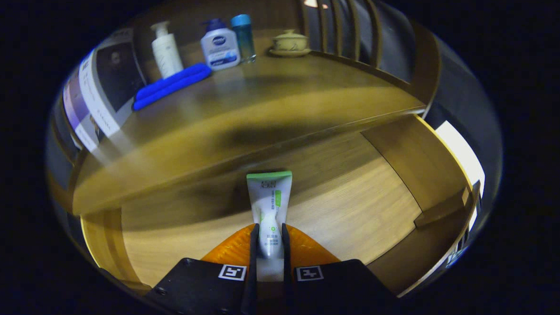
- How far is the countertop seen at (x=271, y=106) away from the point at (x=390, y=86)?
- ~0.190 m.
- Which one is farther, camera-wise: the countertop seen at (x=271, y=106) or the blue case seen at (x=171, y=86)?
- The blue case.
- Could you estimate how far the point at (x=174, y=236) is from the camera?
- ~0.147 m.
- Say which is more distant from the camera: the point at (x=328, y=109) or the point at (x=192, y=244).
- The point at (x=192, y=244).
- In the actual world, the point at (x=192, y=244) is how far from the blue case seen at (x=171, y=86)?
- ~0.256 m.
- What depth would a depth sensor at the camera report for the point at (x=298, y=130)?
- ~0.096 m.
